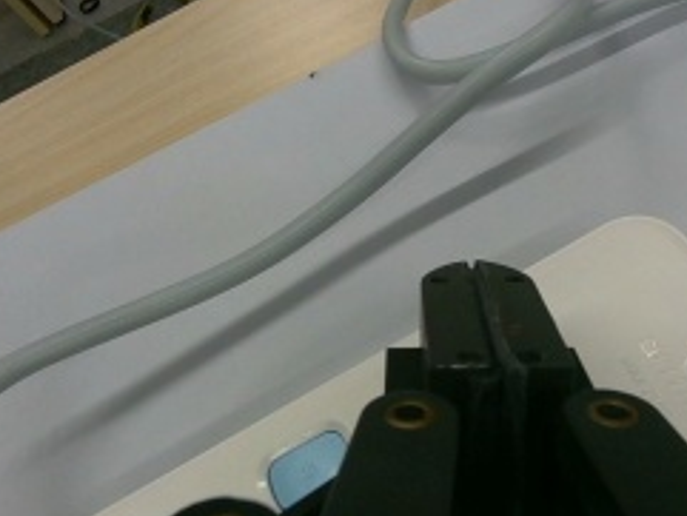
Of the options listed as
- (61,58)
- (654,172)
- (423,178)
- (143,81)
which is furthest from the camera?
(61,58)

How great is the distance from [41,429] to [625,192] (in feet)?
0.594

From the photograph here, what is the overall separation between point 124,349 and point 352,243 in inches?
2.98

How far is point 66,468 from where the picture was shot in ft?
0.598

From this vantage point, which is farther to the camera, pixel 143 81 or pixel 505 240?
pixel 143 81

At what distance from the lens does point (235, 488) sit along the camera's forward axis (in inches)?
5.19

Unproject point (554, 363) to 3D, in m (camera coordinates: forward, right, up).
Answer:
(0.075, 0.027, -0.013)

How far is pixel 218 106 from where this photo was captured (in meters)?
0.259

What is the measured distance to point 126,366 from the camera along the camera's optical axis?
0.191m

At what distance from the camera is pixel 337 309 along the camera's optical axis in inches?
6.90

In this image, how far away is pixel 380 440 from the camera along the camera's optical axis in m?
0.067

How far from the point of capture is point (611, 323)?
11.9 cm

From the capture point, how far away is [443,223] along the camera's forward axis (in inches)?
6.93

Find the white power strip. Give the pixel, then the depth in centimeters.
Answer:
[657,343], 11.4 centimeters

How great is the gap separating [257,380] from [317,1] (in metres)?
0.172

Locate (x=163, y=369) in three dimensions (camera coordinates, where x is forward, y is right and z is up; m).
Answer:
(0.186, -0.051, -0.032)

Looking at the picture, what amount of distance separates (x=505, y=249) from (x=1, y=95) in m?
1.549

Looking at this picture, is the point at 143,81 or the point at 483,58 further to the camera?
the point at 143,81
